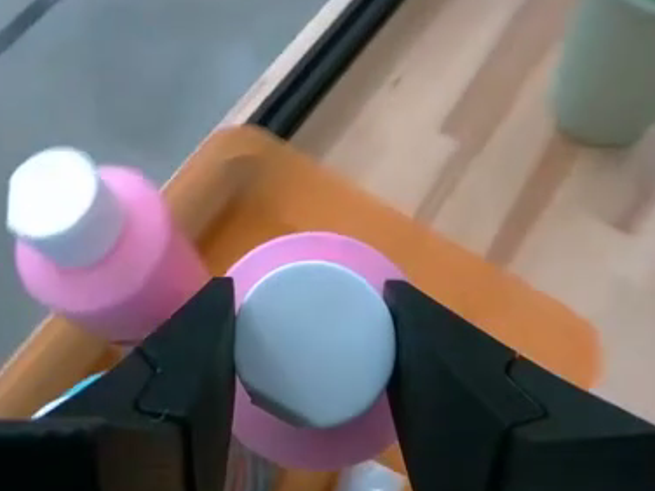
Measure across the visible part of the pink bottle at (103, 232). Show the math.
True size ≈ 4.7 cm
Endpoints: (37, 299), (151, 185)
Apparent size = √((151 - 37)² + (299 - 185)²) = 161 px
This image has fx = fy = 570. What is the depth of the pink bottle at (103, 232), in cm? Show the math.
Distance = focal length × true size / apparent size = 570 × 4.7 / 161 = 16.6 cm
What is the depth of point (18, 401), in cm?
24.6
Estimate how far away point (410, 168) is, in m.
0.318
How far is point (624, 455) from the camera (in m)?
0.044
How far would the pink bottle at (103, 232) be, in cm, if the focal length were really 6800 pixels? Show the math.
Distance = focal length × true size / apparent size = 6800 × 4.7 / 161 = 198.5 cm
